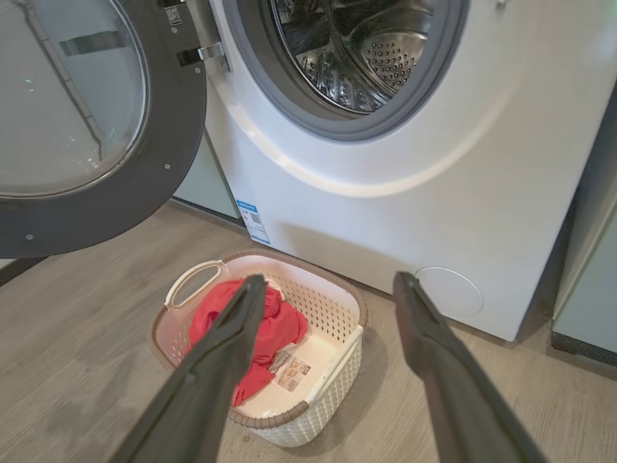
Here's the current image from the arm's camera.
Operator: Give me the depth of the white washing machine at pixel (430, 161). (Unit: millimeters)
Robot: 383 mm
Operator: Find the distance between the washing machine door at pixel (45, 212) and the camera. (Unit: millimeters)
Robot: 421 mm
Operator: Where along the depth axis is the round filter cap at pixel (449, 292), counting from the camera, in millimeters?
Robot: 481 mm
